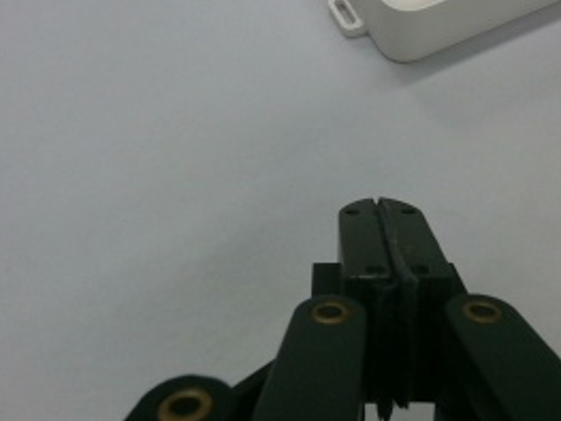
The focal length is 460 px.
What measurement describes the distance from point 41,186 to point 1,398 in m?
0.076

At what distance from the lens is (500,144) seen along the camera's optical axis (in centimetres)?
16.4

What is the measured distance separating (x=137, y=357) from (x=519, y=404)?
132mm

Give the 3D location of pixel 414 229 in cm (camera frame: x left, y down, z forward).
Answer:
(-2.8, 0.4, 9.3)

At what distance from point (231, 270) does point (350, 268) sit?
87 millimetres

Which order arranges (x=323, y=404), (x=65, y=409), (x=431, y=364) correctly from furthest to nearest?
(x=65, y=409) → (x=431, y=364) → (x=323, y=404)

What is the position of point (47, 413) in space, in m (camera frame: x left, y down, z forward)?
(0.072, 0.064, 0.155)

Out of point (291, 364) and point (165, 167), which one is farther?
point (165, 167)

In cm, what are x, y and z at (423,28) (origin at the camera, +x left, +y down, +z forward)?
(-5.3, -6.8, 16.6)

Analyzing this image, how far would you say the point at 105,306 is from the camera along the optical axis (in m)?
0.167

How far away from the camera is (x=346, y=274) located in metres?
0.081

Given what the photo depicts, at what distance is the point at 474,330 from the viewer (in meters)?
0.065

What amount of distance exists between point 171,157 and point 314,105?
60 millimetres

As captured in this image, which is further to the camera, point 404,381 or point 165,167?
point 165,167

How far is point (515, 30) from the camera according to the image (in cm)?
18.3

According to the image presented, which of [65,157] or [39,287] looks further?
[65,157]

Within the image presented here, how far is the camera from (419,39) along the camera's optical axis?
6.72 inches

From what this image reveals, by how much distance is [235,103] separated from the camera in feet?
0.631

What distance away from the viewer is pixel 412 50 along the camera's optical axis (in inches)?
6.92

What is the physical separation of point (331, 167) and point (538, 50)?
0.100m

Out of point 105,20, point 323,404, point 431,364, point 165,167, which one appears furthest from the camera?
point 105,20

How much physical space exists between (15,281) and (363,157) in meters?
0.133

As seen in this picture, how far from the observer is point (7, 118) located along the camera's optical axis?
0.210 m
